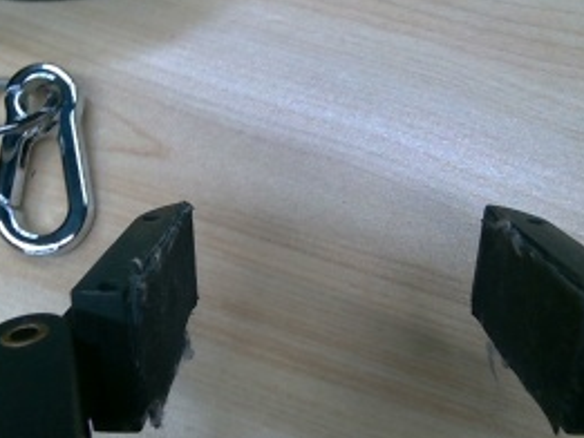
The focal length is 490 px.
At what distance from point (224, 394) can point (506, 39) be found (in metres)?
0.118

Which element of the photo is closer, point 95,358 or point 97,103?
point 95,358

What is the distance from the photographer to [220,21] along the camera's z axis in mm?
135

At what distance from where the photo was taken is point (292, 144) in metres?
0.127

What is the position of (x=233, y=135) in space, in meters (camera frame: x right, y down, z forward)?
(-0.015, -0.022, 0.128)

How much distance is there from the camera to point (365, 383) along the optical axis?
0.375 feet

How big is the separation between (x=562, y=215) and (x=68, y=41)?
0.458 feet

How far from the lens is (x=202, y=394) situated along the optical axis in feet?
0.376

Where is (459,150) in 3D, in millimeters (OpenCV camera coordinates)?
(43, -18, 125)

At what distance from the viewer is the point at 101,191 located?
0.126 meters

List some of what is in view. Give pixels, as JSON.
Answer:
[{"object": "carabiner keyring", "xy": [36, 155]}]

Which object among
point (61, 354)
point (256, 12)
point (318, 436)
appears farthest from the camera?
point (256, 12)

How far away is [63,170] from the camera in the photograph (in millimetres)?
123

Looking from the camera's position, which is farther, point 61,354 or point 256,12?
point 256,12

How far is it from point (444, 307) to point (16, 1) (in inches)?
5.65

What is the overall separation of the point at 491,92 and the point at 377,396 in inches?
3.29

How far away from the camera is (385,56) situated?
0.430 ft

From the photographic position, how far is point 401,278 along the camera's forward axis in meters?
0.119
